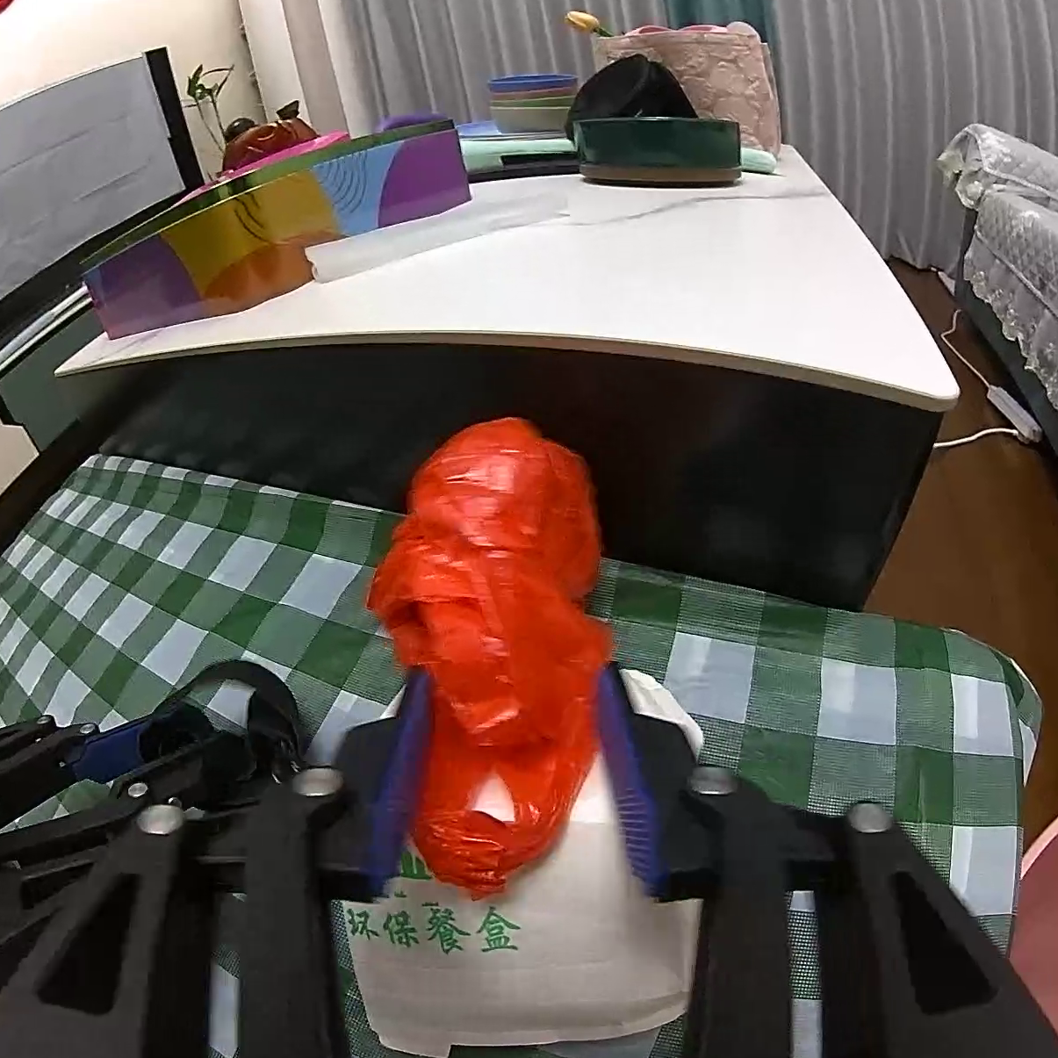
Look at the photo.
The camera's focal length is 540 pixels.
### In photo terms, if a rope tied to the colourful box seen at (x=269, y=230) is pulled rightwards, does the colourful box seen at (x=269, y=230) move away from the centre or toward the centre?
A. away from the centre
B. toward the centre
B

### Compared with the right side of the image, does the left side show less or more of the colourful box seen at (x=269, y=230)?
A. less
B. more
B

